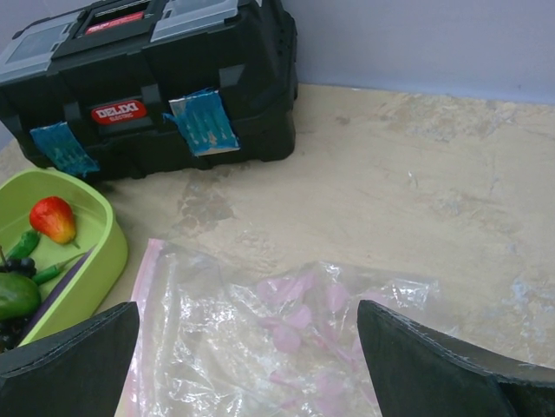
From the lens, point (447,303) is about thirty-eight centimetres away.
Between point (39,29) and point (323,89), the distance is forty-four centimetres.
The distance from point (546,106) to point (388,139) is nineteen centimetres.
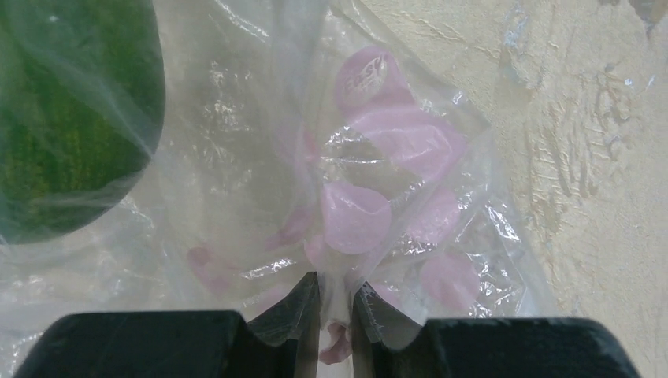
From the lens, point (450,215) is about eighteen centimetres away.
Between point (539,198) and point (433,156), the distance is seven centimetres.
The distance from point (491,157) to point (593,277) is nine centimetres.
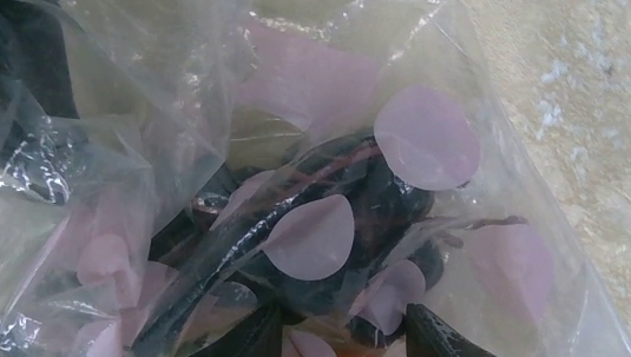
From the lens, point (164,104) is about fifteen centimetres away.
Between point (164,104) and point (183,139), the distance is two centimetres.
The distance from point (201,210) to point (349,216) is four centimetres.
